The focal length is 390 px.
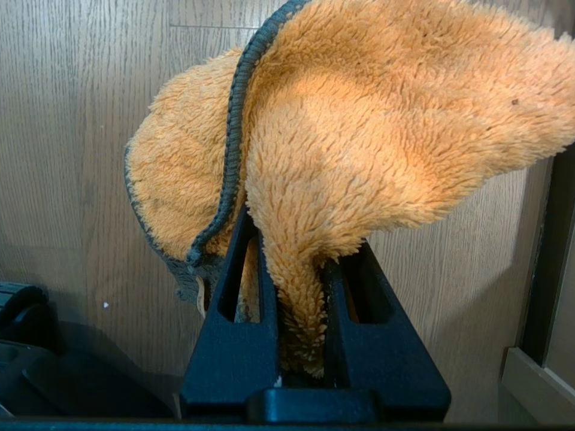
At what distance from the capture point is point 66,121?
1.602 ft

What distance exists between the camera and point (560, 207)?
52.0 centimetres

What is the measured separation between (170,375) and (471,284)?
0.466 metres

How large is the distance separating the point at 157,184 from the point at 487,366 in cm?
62.7

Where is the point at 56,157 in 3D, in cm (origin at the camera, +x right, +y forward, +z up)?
(-31.6, 49.6, 7.9)

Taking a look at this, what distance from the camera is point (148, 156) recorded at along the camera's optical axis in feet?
0.433

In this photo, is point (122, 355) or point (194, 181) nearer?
point (194, 181)

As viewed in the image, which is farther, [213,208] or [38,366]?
[38,366]

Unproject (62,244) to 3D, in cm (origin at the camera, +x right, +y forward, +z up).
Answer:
(-32.1, 51.9, -4.1)

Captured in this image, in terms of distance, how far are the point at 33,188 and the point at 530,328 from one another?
0.726 m

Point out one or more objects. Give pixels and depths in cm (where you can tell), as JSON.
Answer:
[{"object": "cloth", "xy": [368, 120]}, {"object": "floor", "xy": [26, 120], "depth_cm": 48.5}]

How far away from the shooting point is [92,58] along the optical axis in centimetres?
47.6

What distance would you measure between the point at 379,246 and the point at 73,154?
0.440 meters

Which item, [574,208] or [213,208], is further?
[574,208]

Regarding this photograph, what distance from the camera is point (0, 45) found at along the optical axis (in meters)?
0.466

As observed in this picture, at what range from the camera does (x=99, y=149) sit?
0.498 metres

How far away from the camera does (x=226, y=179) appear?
11.3cm

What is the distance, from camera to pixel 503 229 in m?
0.554
